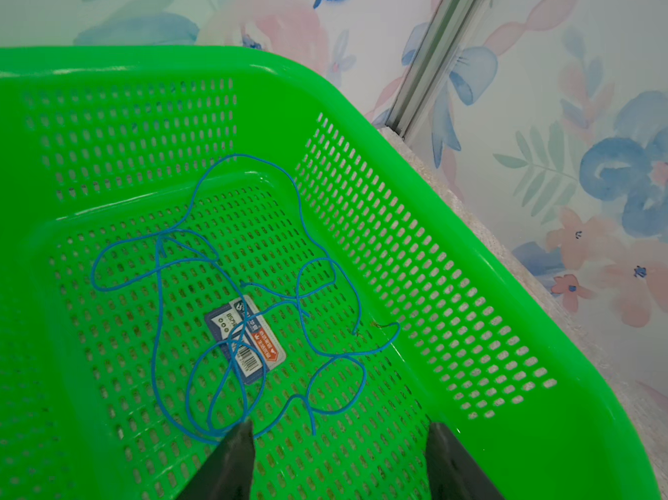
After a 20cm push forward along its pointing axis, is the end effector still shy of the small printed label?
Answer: No.
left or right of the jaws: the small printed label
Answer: Left.
